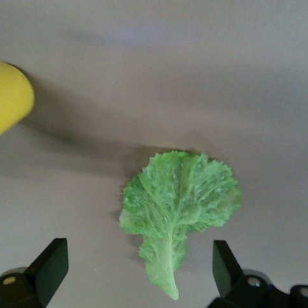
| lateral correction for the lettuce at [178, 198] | right 3.1 centimetres |
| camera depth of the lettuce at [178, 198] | 23.9 centimetres |
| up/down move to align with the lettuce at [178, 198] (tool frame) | up 0.9 centimetres |
